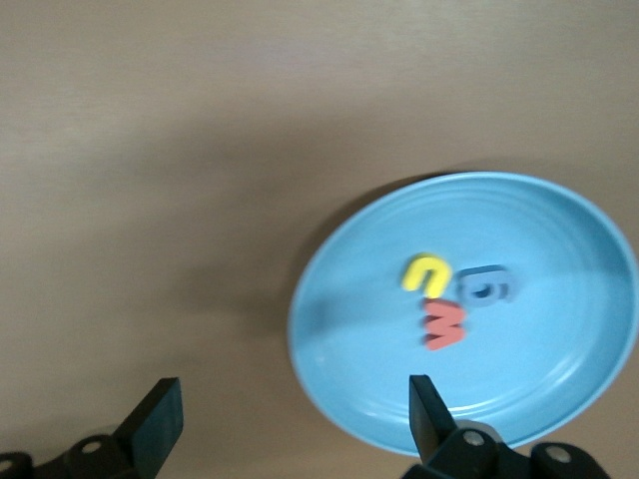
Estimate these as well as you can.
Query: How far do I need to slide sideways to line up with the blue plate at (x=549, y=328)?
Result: Right 154 millimeters
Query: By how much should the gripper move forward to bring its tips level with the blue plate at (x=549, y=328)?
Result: 75 millimeters
